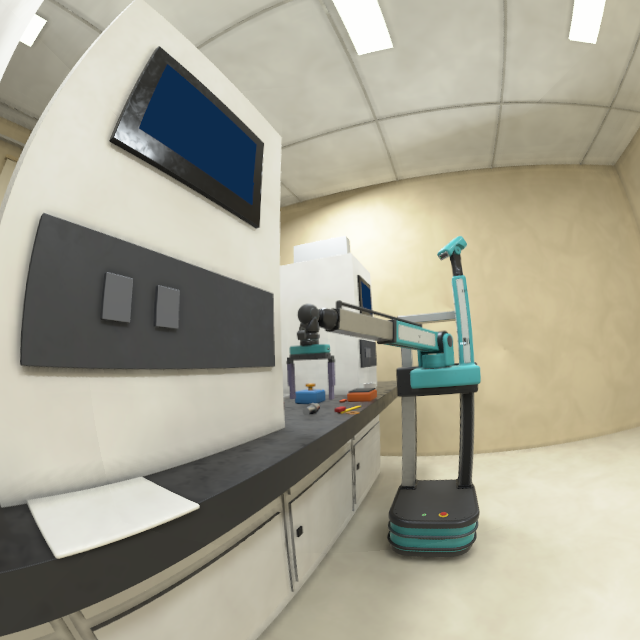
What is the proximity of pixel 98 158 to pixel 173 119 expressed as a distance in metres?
0.227

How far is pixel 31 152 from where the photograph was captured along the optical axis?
9.65 inches

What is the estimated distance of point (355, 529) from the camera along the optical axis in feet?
5.004

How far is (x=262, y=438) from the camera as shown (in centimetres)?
75.7

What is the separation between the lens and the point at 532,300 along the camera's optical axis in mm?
2542

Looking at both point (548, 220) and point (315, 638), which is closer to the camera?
point (315, 638)

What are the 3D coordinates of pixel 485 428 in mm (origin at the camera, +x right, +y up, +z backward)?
(1706, -1118, -2595)

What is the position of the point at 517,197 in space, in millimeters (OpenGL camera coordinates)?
(2258, 1400, -2672)

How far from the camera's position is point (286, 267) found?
202.1cm

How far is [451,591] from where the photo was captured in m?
0.821

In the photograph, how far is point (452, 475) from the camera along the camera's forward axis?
217.5 cm

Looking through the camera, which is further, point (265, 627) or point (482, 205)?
point (482, 205)

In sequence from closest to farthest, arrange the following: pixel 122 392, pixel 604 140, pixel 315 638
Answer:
pixel 122 392
pixel 315 638
pixel 604 140

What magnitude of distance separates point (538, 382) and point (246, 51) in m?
3.882

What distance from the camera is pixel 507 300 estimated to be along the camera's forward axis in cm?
265.7

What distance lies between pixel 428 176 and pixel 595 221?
2156 mm

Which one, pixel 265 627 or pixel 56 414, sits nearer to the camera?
pixel 56 414

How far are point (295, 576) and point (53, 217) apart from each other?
146.7cm

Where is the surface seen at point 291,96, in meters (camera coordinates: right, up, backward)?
(-0.235, 1.847, -1.964)

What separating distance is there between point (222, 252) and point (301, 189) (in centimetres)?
313.1

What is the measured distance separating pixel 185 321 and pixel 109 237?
228 millimetres

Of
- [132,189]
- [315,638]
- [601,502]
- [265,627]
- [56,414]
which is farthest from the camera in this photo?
[601,502]

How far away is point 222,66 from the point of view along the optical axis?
1555 mm
